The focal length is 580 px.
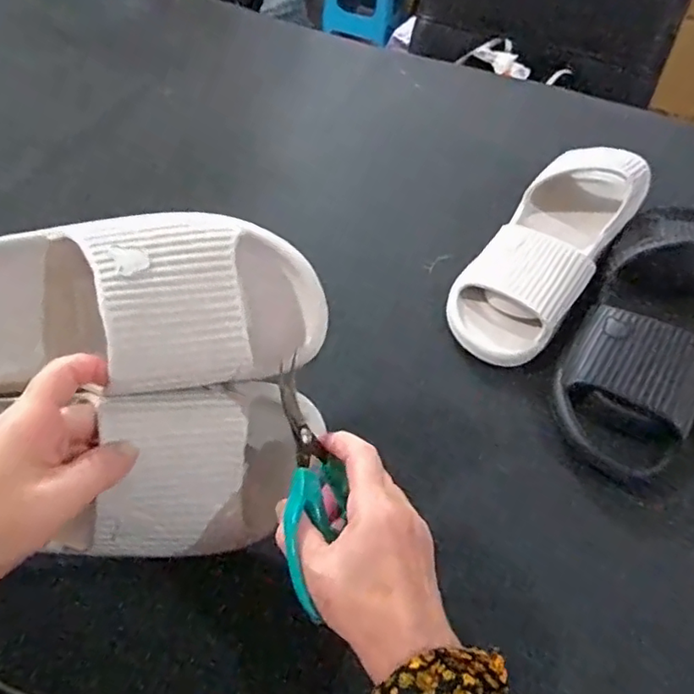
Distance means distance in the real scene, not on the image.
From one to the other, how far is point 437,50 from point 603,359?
1.078 m

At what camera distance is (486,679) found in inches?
11.77

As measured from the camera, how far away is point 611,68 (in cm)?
124.0

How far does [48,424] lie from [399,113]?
0.730 metres

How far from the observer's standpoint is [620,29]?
1.202 meters

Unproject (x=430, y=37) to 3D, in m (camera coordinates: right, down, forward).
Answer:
(0.189, -0.701, 1.319)

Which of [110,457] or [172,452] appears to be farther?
[172,452]

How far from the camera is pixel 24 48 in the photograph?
33.00 inches

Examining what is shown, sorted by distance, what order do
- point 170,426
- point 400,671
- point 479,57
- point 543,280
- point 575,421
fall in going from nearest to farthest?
point 400,671 → point 170,426 → point 575,421 → point 543,280 → point 479,57

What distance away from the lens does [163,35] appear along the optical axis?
91.7 centimetres

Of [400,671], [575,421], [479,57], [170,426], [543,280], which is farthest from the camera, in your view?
[479,57]

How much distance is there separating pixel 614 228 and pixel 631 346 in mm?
158

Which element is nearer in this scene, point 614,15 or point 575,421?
point 575,421

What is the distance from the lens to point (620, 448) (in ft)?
1.548

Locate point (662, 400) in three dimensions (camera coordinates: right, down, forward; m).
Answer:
(0.260, 0.044, 0.480)

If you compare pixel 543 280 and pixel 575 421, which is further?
pixel 543 280

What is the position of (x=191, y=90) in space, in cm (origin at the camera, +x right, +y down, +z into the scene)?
(-22.5, -37.1, 84.3)

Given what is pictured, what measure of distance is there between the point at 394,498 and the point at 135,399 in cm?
16.0

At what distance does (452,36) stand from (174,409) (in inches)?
49.64

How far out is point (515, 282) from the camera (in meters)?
0.574

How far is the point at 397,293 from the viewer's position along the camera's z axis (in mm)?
617

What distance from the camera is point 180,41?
3.008 feet

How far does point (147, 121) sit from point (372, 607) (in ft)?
2.284
